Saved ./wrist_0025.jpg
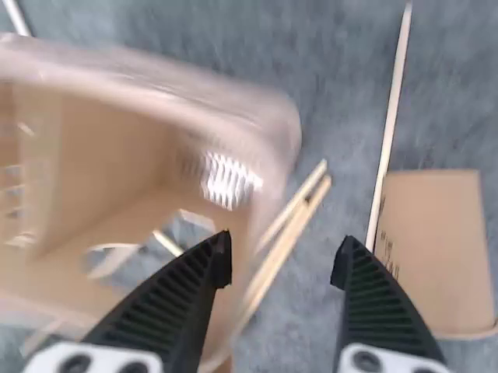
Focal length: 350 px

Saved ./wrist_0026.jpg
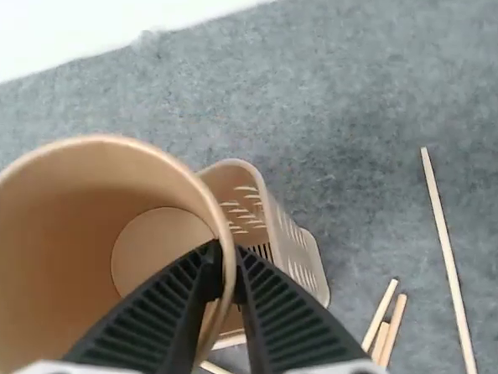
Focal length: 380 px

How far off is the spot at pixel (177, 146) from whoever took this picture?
The spot at pixel (177, 146) sits about 375 mm away.
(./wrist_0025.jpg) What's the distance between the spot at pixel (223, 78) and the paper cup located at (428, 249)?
Roughly 167 mm.
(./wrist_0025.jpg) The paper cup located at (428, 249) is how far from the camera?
The paper cup located at (428, 249) sits about 195 mm away.
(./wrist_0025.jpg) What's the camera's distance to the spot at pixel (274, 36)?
About 233 mm.
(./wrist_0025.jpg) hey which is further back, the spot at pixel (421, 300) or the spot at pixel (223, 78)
Looks like the spot at pixel (223, 78).
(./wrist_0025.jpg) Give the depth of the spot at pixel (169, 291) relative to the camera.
Around 98 mm.
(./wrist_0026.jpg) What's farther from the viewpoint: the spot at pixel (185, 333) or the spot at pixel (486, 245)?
Probably the spot at pixel (486, 245).
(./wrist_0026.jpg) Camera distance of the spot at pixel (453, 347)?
It's roughly 255 mm from the lens.
